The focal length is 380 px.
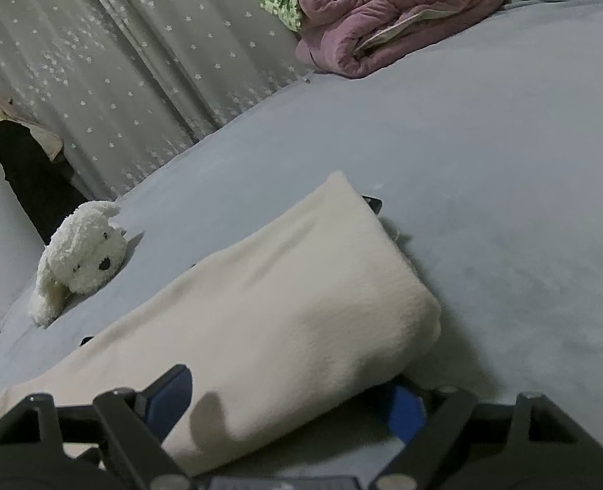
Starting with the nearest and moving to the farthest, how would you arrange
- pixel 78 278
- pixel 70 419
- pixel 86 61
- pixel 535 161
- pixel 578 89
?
pixel 70 419 → pixel 535 161 → pixel 578 89 → pixel 78 278 → pixel 86 61

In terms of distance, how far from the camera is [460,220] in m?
0.20

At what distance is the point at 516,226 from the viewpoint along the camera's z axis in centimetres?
17.1

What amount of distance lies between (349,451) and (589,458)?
85 millimetres

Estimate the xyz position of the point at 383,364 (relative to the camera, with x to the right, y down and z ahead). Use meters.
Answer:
(0.025, 0.035, 0.107)

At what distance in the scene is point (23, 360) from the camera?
1.493 ft

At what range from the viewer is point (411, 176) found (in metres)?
0.27

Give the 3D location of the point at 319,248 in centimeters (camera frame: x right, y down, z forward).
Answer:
(0.8, 0.1, 17.2)

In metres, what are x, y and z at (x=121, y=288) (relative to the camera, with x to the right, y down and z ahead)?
(-0.224, 0.052, 0.438)

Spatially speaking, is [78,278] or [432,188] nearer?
[432,188]

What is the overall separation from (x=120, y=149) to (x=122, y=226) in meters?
1.72

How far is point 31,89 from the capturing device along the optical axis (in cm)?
196.9

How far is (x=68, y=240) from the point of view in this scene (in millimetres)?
482

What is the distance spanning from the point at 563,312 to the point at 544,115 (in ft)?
0.64

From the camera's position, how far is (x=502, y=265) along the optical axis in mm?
157

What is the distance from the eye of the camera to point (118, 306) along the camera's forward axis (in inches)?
15.31

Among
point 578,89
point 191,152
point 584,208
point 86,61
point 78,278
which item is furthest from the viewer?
point 86,61

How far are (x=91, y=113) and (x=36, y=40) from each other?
725 mm

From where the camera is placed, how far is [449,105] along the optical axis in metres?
0.35

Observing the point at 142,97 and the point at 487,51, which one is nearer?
the point at 487,51

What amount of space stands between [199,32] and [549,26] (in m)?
2.08

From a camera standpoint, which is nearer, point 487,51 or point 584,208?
point 584,208

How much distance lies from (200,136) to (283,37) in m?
0.80
